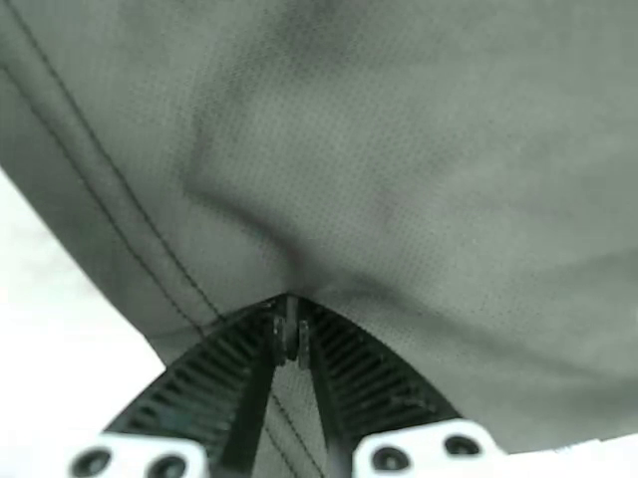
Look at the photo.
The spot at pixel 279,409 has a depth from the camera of 13.7cm.
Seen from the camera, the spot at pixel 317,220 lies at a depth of 11.4cm.
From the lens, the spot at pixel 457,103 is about 11.1cm away.
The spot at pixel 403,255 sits 12.0cm from the camera.
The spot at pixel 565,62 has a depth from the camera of 11.2cm.
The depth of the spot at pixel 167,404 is 8.6cm.
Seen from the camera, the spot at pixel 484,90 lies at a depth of 11.2cm.
